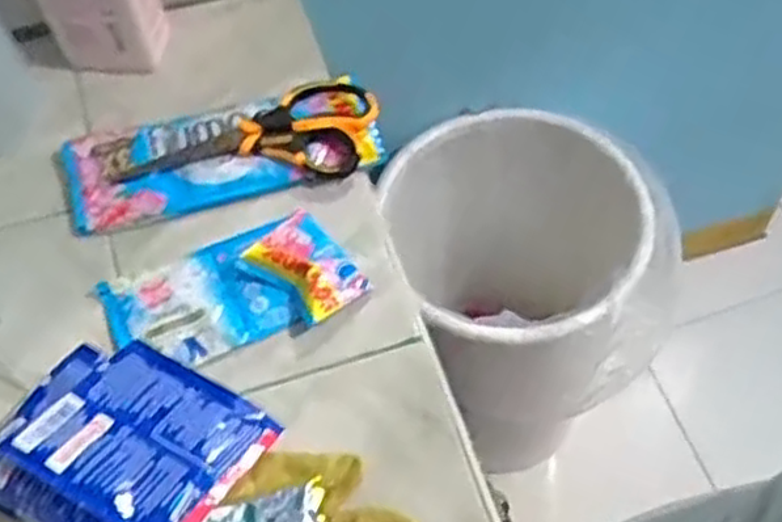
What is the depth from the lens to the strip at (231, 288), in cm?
61.3
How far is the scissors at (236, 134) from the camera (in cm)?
67.5
